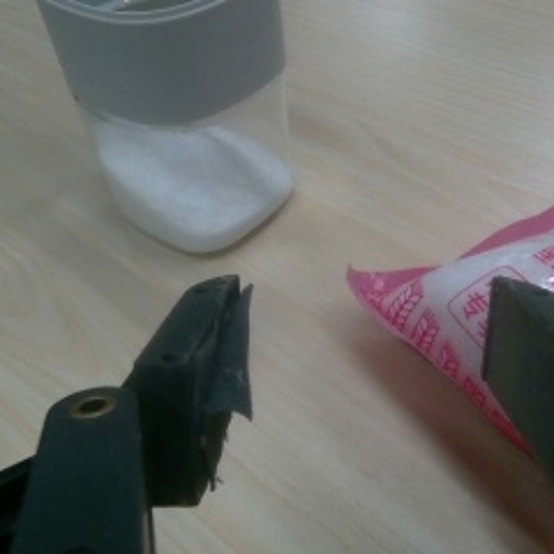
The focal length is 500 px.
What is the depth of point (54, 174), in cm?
27.6
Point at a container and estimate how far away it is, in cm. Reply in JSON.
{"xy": [169, 63], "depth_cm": 16.0}
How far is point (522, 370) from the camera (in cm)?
8.6
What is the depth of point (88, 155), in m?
0.288
